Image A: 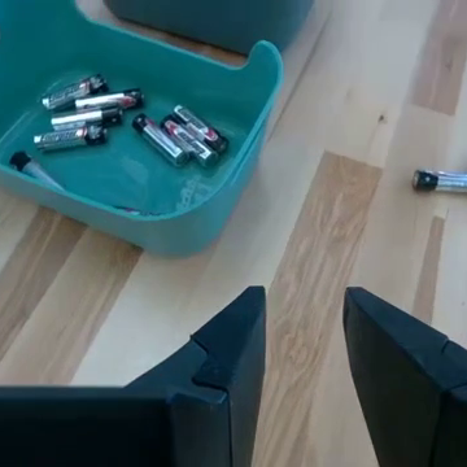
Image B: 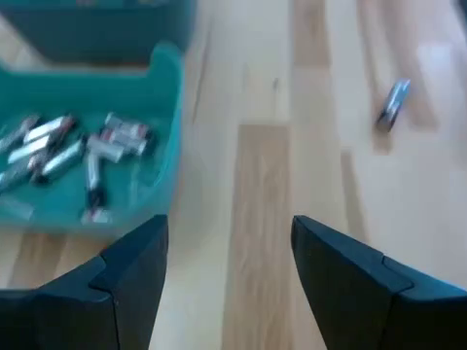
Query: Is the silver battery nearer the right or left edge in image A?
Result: Right
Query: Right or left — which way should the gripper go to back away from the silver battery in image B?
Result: Right
